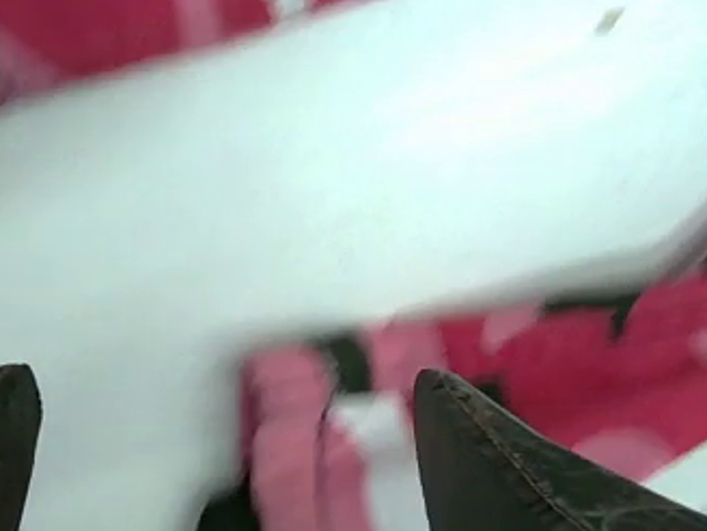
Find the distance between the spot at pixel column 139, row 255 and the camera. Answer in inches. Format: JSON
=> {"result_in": 10.7}
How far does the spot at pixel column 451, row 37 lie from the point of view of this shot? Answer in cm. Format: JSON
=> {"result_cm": 26.8}
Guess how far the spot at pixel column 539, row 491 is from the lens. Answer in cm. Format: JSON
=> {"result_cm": 9.3}
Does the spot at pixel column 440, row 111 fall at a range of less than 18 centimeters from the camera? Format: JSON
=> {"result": false}
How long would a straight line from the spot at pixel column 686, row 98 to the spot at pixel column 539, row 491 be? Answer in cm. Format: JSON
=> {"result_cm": 23.2}
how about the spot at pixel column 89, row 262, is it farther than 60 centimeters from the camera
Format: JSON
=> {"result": false}
